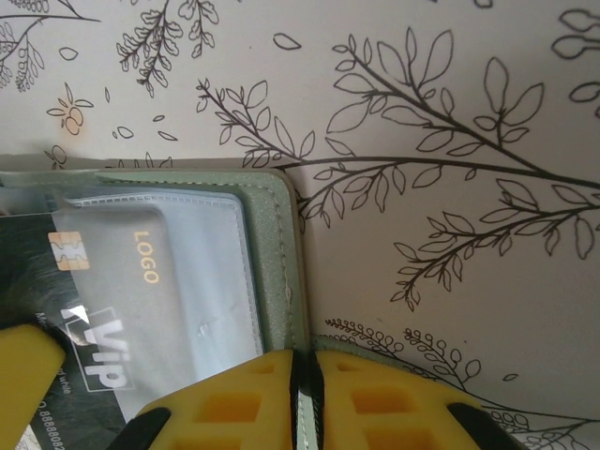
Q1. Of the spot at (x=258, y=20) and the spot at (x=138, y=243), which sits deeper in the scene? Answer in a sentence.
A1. When the spot at (x=258, y=20) and the spot at (x=138, y=243) are compared by camera distance, the farther is the spot at (x=138, y=243).

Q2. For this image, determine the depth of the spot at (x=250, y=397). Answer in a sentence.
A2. The depth at the spot at (x=250, y=397) is 7.0 cm.

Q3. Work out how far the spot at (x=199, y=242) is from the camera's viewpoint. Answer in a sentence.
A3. In camera coordinates, the spot at (x=199, y=242) has a depth of 8.8 cm.

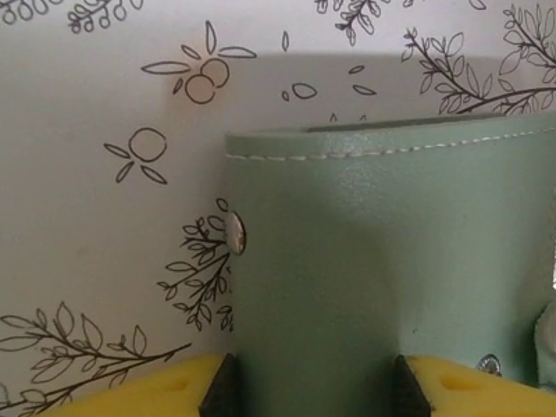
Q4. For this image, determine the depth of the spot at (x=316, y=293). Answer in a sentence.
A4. The depth at the spot at (x=316, y=293) is 8.6 cm.

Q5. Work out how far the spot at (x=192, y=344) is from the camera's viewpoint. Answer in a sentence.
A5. In camera coordinates, the spot at (x=192, y=344) has a depth of 9.8 cm.

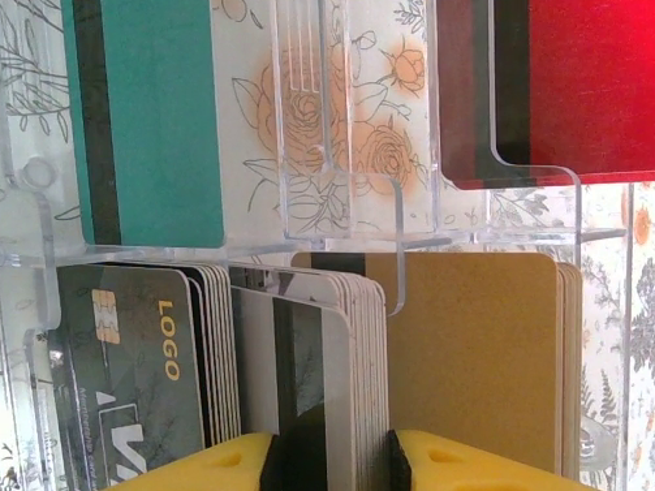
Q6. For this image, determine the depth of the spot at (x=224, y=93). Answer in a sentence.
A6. The depth at the spot at (x=224, y=93) is 15.2 cm.

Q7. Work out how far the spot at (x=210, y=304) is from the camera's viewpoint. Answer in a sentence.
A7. In camera coordinates, the spot at (x=210, y=304) has a depth of 8.9 cm.

